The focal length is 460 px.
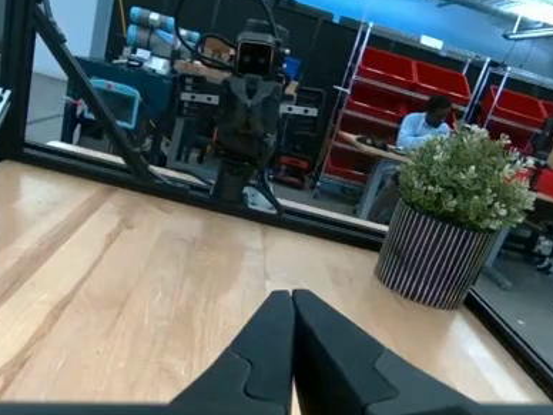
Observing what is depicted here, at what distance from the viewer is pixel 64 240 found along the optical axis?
0.500 meters

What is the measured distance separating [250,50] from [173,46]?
7.015 feet

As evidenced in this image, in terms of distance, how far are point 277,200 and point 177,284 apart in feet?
1.092

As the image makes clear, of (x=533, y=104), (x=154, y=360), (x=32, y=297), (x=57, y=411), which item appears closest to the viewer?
(x=57, y=411)

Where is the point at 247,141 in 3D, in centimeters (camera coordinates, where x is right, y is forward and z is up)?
(-4.7, 71.1, 10.0)

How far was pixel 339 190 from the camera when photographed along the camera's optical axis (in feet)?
13.979

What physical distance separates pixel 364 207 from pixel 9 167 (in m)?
3.215

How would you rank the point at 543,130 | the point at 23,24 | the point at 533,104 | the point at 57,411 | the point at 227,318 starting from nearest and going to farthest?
1. the point at 57,411
2. the point at 227,318
3. the point at 23,24
4. the point at 543,130
5. the point at 533,104

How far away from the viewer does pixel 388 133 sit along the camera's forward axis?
420.8 centimetres

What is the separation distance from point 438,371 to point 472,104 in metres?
4.475

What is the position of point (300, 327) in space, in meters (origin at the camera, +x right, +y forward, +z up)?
(0.004, 0.085, -0.022)

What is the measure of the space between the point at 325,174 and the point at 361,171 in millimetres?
317

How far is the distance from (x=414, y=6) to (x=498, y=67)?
38.78 inches

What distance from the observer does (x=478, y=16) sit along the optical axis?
463.9cm

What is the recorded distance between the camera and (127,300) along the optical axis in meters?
0.422

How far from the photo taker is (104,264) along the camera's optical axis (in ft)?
1.555

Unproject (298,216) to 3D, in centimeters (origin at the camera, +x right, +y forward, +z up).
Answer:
(3.6, 79.6, -1.6)

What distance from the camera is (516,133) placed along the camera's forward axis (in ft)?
14.744

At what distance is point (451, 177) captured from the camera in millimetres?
577

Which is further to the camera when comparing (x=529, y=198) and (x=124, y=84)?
(x=124, y=84)

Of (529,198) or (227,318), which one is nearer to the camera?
(227,318)

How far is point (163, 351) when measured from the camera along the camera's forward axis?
36.6 centimetres
